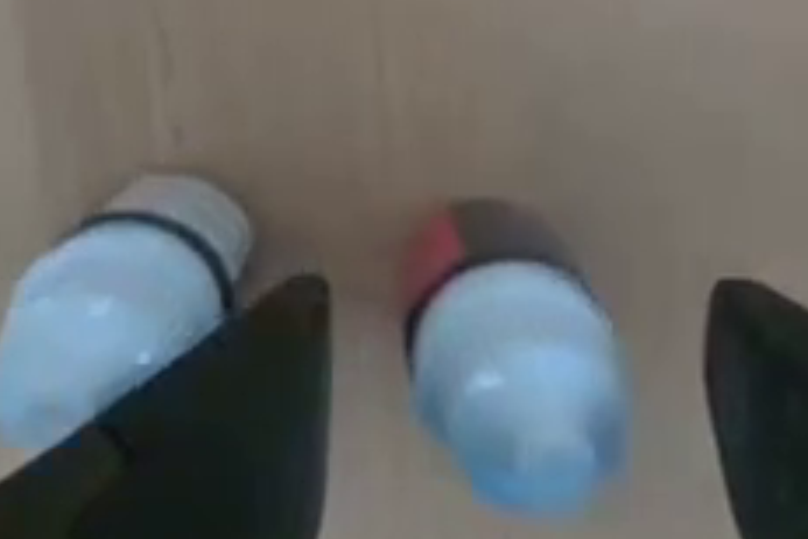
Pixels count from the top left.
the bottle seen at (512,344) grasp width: 1.7 cm
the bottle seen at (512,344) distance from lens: 9.3 cm
